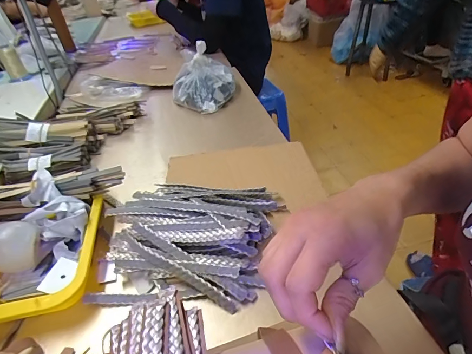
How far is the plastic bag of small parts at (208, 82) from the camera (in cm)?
80.7
